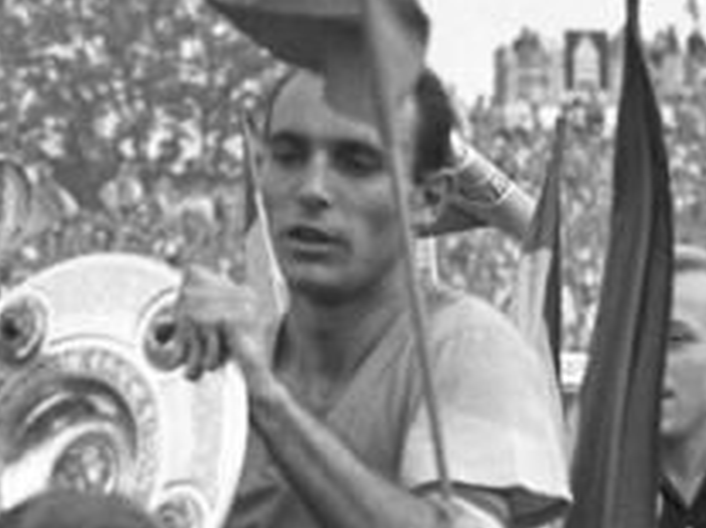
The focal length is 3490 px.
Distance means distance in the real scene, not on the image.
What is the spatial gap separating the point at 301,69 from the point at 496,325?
409 mm

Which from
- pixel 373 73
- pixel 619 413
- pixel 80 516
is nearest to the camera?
pixel 80 516

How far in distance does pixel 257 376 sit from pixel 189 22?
57.9 m

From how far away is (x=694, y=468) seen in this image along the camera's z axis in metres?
7.41

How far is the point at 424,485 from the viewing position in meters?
4.26

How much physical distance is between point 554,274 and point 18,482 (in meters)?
3.46

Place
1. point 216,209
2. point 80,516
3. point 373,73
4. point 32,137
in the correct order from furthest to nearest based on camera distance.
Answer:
point 32,137
point 216,209
point 373,73
point 80,516

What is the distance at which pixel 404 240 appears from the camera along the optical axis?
13.3 ft

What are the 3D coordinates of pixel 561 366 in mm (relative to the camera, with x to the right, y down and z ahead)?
(483, 238, 8145)

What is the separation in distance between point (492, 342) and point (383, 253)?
0.24 meters

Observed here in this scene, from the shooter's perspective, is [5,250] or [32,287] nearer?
[32,287]

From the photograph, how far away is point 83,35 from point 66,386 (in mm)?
57698

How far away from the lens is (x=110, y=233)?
152 ft

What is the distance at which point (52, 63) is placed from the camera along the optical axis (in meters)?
61.1

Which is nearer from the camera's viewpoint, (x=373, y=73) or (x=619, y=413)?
(x=373, y=73)

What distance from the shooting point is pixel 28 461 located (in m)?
4.45

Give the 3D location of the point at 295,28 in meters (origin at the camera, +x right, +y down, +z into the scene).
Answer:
(-0.07, -0.28, 4.23)

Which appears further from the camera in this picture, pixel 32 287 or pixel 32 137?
pixel 32 137

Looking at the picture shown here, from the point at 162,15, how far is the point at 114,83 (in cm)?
150

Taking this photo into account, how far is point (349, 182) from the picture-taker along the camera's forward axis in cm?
452

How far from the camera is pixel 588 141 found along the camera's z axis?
6045cm

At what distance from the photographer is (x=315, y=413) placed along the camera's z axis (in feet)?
14.9

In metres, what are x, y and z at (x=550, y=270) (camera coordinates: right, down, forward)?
(0.44, 0.02, 7.79)
